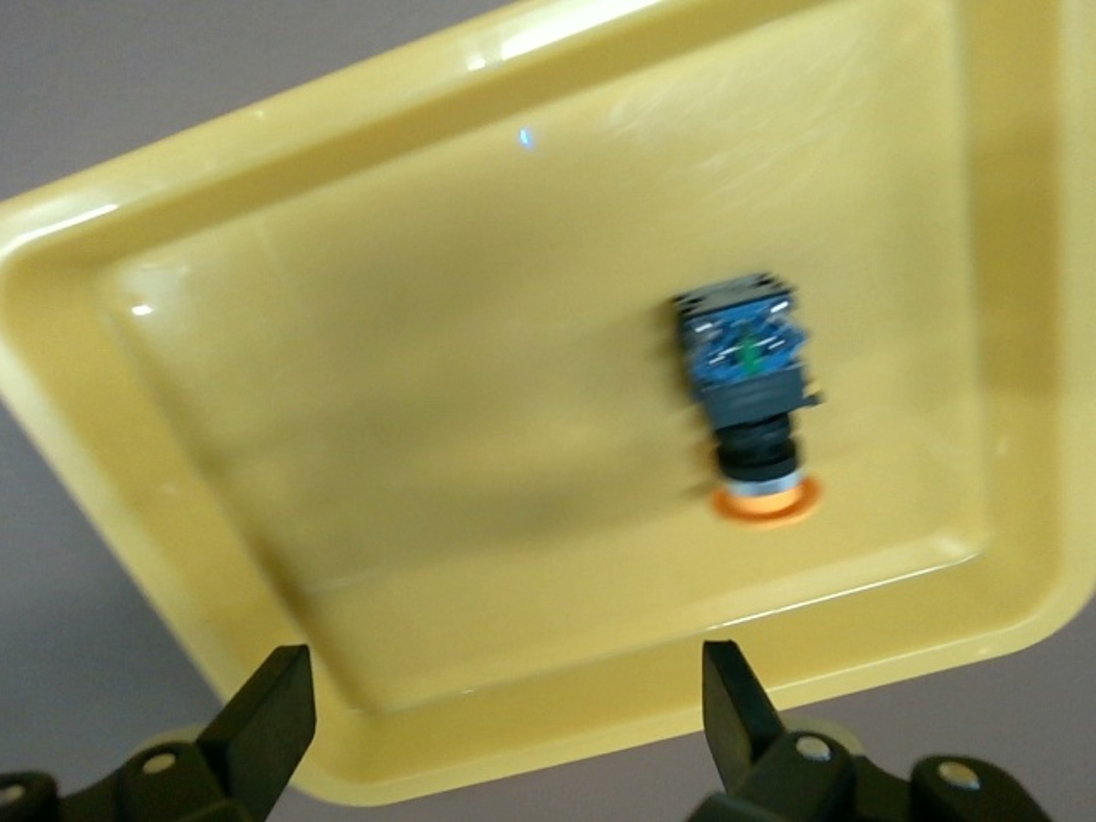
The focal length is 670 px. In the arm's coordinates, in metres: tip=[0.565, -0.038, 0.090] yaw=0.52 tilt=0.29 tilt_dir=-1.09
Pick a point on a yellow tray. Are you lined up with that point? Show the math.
Yellow tray: at (339, 358)
Where the gripper would land: (523, 470)
Offset right in the image ≈ -0.064 m
Offset up in the image ≈ 0.046 m
Image right, in the arm's axes = (cos(yaw), sin(yaw)) = (cos(0.52), sin(0.52)) = (0.868, 0.497)
Image up, in the arm's axes = (-sin(yaw), cos(yaw)) = (-0.497, 0.868)
Move = offset right · image right + offset up · image up = -0.064 · (0.868, 0.497) + 0.046 · (-0.497, 0.868) = (-0.078, 0.008) m
Target = tip + move = (0.565, -0.038) + (-0.078, 0.008) = (0.487, -0.030) m
Distance to move = √((-0.078)² + 0.008²) = 0.078 m
Lined up (within 0.02 m)? 0.078 ≥ 0.02, so no
